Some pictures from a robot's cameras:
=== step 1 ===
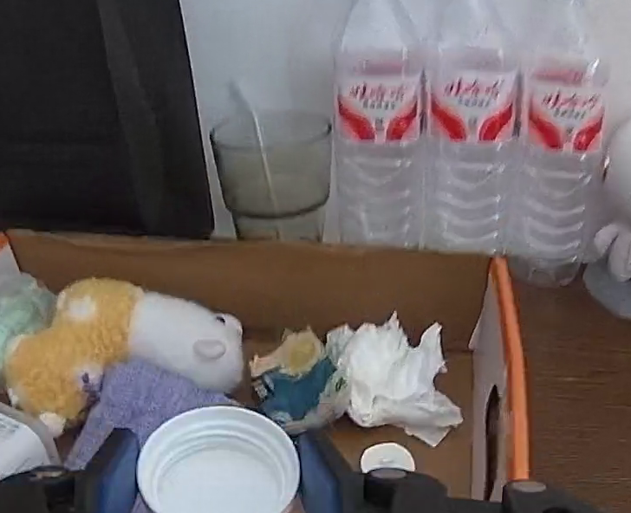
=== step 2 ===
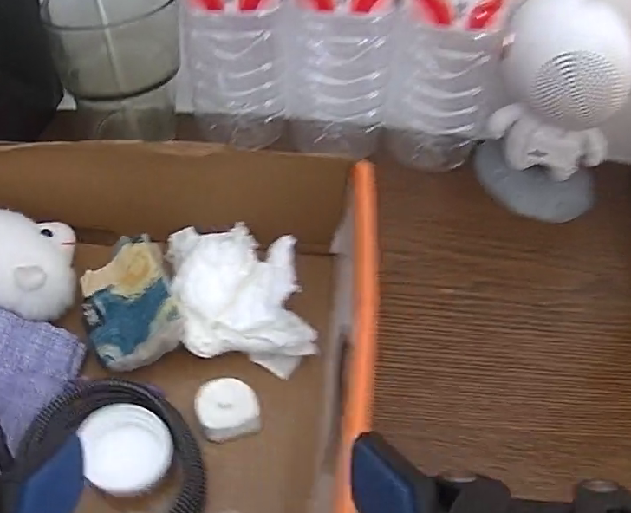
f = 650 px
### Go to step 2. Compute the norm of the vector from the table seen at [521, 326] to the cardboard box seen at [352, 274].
11.8 centimetres.

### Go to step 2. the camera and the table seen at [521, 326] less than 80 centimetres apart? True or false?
True.

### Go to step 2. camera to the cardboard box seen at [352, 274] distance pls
27.4 centimetres.

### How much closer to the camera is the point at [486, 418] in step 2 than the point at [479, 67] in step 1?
8.8 centimetres.

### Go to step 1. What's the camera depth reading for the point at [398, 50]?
39.6 centimetres.

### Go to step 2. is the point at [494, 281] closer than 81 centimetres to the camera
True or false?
True.

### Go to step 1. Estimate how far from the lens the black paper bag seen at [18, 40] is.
36.8 centimetres.

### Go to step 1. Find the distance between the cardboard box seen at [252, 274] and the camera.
38.6 centimetres.

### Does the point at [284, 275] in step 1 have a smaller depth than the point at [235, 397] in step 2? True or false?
False.

